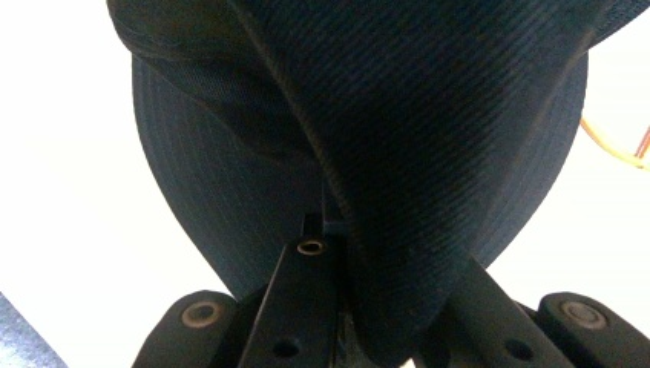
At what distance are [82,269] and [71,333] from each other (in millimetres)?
46

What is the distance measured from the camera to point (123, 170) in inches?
7.91

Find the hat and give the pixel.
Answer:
(399, 154)

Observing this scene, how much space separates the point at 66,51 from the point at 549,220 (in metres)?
0.312

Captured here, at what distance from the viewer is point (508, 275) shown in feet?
0.722

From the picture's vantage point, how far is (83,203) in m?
0.203

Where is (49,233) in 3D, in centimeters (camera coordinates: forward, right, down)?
(20.6, -17.1, 3.2)

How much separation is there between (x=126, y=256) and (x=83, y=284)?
35 mm

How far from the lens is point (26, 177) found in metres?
0.201

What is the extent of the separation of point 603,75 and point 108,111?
294 millimetres

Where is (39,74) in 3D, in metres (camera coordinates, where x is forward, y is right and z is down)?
(0.193, -0.167, -0.064)

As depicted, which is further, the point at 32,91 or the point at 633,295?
the point at 633,295

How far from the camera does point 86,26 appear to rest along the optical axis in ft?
0.622

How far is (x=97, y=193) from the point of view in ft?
0.665

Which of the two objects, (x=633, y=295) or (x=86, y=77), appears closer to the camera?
(x=86, y=77)

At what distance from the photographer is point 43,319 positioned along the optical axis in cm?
21.4

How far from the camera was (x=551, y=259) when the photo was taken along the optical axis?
218 millimetres
